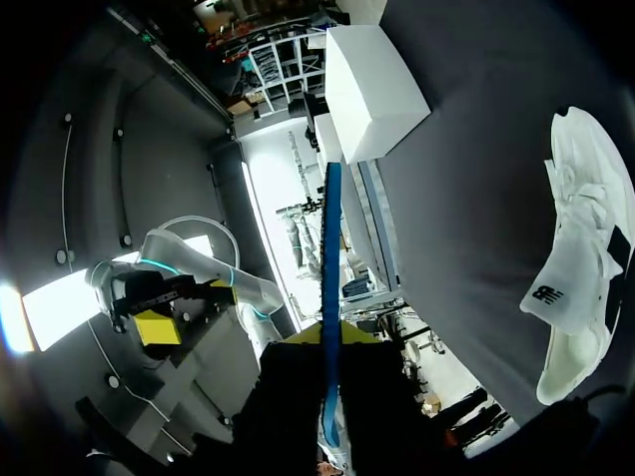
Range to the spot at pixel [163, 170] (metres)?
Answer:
Approximately 2.716 m.
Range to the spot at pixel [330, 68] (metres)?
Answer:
Approximately 0.436 m.
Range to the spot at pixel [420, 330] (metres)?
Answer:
Approximately 1.629 m.
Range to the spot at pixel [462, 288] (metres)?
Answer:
Approximately 0.408 m.
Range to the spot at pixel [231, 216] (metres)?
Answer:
Approximately 4.726 m.
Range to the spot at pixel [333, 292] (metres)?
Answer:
Approximately 0.090 m.
